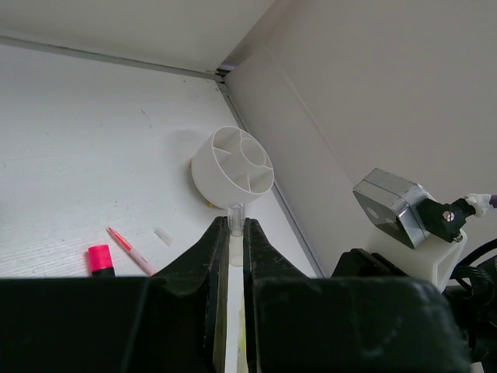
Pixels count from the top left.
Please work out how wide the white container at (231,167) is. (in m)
0.136

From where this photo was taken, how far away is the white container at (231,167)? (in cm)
55.9

